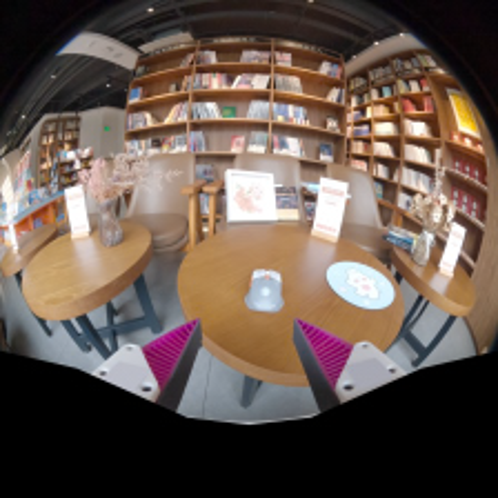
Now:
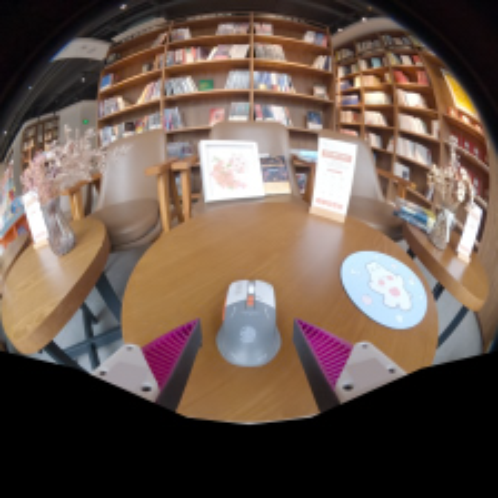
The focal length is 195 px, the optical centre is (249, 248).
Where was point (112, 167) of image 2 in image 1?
[144, 181]
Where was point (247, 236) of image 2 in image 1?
[264, 247]
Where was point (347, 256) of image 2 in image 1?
[333, 264]
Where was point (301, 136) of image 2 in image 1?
[312, 167]
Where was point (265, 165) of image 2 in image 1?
[279, 194]
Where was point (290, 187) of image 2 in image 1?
[298, 214]
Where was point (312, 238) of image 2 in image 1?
[309, 251]
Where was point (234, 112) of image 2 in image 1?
[254, 141]
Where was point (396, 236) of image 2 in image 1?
[385, 259]
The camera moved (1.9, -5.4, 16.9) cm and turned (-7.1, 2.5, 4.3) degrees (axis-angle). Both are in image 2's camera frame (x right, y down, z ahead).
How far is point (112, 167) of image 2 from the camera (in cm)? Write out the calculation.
Match in image 1: (144, 181)
Lens distortion: too large to triangulate
Estimated depth ≈ 88.2 cm
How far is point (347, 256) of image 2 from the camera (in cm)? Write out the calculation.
Match in image 1: (333, 264)
Lens distortion: too large to triangulate
Estimated depth ≈ 35.8 cm
